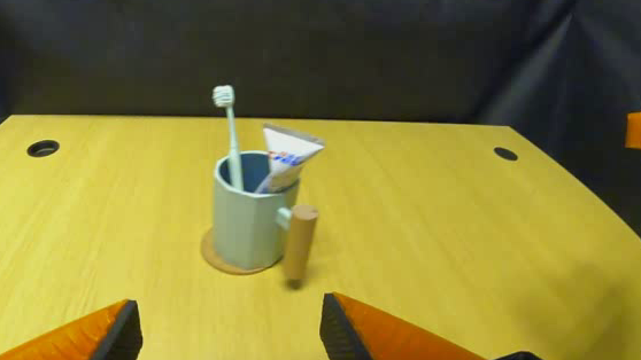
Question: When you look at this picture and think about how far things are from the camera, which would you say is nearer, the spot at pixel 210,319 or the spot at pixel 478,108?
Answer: spot at pixel 210,319

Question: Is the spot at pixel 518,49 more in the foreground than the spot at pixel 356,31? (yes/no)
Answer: no

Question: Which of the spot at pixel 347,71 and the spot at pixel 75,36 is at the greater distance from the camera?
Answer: spot at pixel 347,71

